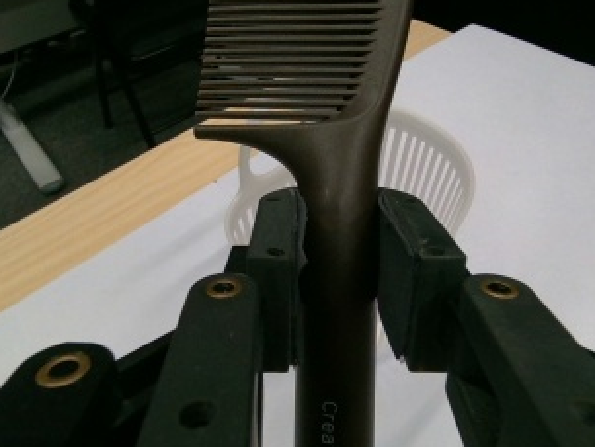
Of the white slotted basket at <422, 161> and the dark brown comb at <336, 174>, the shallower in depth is the dark brown comb.
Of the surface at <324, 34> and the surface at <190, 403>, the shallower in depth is the surface at <190, 403>.
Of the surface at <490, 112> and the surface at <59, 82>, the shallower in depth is the surface at <490, 112>.
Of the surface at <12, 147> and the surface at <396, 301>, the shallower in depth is the surface at <396, 301>.
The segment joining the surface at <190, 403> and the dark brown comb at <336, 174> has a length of 6 cm.
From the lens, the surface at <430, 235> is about 8 cm away.
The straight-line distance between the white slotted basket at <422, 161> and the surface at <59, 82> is 180 cm.
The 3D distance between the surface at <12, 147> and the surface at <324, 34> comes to 160 cm.
